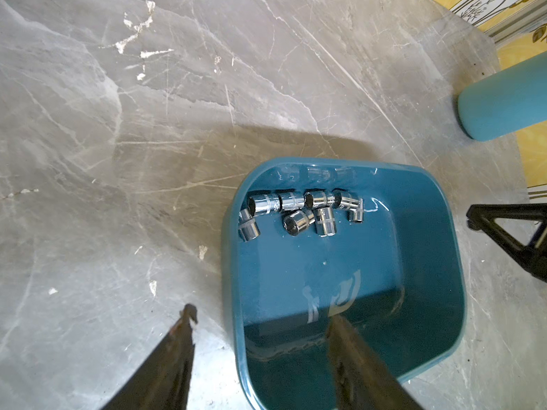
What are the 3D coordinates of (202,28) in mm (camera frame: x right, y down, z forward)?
(-70, -162, 221)

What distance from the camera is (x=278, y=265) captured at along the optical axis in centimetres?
22.3

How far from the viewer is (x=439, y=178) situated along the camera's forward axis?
381 millimetres

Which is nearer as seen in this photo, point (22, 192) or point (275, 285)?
point (22, 192)

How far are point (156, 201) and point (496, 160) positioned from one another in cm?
61.1

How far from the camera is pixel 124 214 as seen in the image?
16.9 centimetres

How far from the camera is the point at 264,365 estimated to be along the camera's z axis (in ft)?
0.65

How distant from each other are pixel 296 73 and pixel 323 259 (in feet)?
0.66

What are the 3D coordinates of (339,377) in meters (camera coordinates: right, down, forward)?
(0.023, 0.058, 0.088)

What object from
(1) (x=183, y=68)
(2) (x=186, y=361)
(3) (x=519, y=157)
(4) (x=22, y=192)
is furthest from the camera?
(3) (x=519, y=157)

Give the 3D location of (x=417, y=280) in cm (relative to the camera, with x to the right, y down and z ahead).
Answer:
(16.3, 8.0, 28.3)

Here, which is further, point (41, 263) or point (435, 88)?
point (435, 88)

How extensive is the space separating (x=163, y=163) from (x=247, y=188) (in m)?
0.09

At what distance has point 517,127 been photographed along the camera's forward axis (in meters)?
0.40

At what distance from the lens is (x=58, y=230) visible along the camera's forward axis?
14.9 centimetres

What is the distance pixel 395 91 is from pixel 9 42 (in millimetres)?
427

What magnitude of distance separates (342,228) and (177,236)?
0.17 meters

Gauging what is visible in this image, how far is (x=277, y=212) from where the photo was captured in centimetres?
22.9

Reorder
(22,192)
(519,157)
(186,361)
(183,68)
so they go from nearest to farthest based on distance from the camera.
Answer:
(186,361) < (22,192) < (183,68) < (519,157)

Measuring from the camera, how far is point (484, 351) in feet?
1.22

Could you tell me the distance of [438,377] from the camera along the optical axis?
31.5 cm

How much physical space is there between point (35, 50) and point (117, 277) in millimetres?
164

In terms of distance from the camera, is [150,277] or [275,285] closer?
[150,277]
